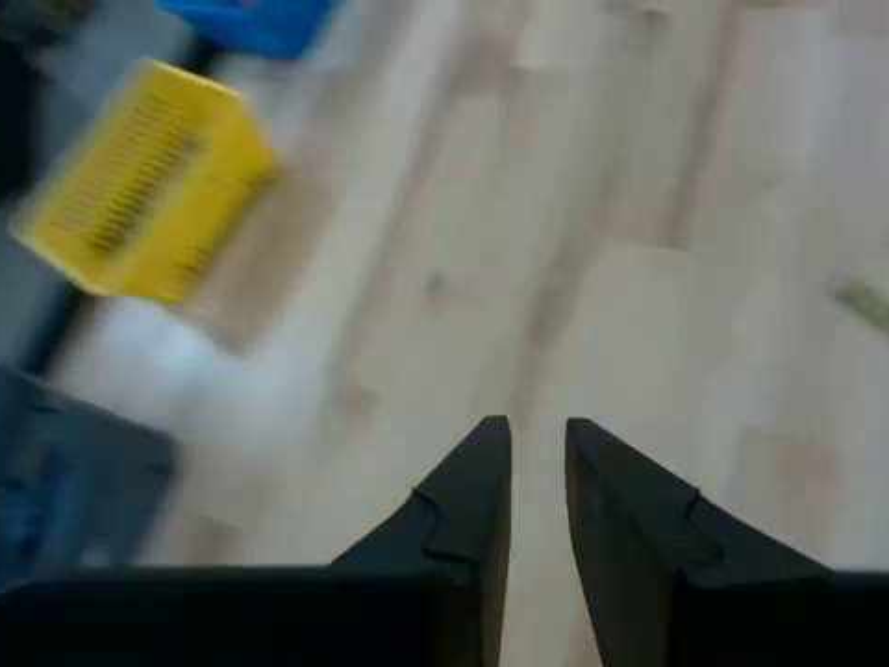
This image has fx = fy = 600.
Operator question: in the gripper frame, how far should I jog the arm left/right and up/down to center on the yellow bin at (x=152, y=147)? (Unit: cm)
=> 25.5 left, 3.9 up
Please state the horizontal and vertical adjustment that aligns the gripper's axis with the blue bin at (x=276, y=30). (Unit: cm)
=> 16.0 left, 11.7 up
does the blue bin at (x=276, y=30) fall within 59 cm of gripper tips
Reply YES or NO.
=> YES
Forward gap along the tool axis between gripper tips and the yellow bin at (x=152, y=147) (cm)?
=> 36.1
